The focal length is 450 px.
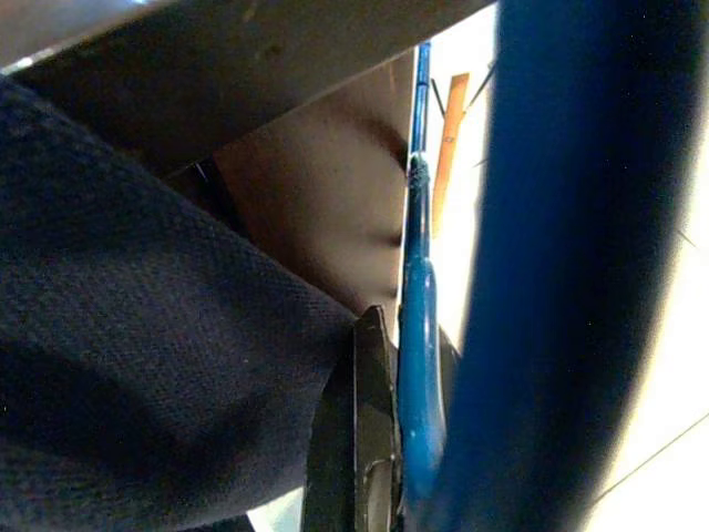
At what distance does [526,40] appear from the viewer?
63mm

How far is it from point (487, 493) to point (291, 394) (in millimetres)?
43

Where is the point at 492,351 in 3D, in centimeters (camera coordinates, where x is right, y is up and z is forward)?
(1.9, -1.3, 6.1)

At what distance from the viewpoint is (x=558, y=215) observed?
5.9 cm

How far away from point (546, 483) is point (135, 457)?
0.059m

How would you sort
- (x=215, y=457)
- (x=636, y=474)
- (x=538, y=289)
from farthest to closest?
(x=636, y=474)
(x=215, y=457)
(x=538, y=289)

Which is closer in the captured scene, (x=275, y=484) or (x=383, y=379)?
(x=383, y=379)

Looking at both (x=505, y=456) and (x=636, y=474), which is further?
(x=636, y=474)

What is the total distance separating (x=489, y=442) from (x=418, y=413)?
0.57 inches

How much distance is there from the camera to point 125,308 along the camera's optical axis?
59 millimetres

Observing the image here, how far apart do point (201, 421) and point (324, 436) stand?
22 mm

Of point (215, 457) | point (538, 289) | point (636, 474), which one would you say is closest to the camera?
point (538, 289)

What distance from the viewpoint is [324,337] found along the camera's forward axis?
0.292 feet

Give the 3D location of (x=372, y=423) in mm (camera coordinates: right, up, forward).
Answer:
(3, -25, 69)

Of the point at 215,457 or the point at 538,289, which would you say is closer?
the point at 538,289

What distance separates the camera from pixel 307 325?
0.278ft

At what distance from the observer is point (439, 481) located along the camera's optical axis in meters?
0.065

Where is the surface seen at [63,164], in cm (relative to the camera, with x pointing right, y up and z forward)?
(-3.3, 1.1, 5.1)

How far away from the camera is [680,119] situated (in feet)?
0.209

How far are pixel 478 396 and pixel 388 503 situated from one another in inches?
0.76

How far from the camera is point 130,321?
2.38 inches

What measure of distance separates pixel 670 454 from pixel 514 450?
79.1 centimetres

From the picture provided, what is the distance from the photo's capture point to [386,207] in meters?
0.103
